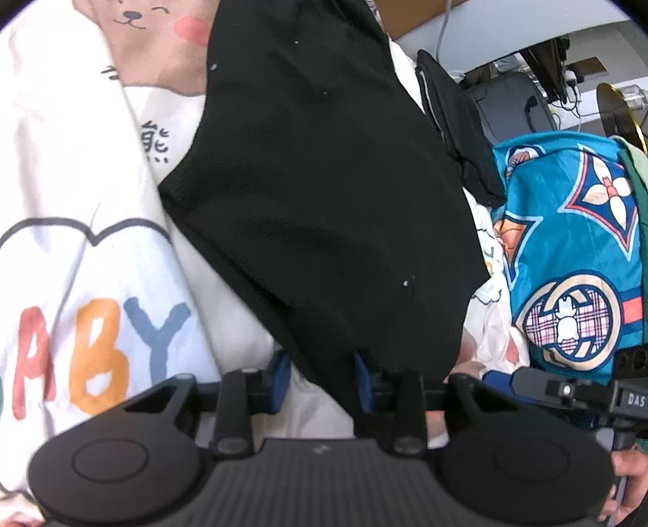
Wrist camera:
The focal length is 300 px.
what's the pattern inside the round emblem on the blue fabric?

plaid, with a white figure on it

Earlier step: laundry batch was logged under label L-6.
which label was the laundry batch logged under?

L-6

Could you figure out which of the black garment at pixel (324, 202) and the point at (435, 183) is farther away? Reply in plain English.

The point at (435, 183) is more distant.

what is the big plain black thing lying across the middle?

It's a piece of black fabric, probably a garment.

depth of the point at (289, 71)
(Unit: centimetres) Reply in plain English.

The camera is 18.8 centimeters from the point at (289, 71).

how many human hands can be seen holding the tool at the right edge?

one

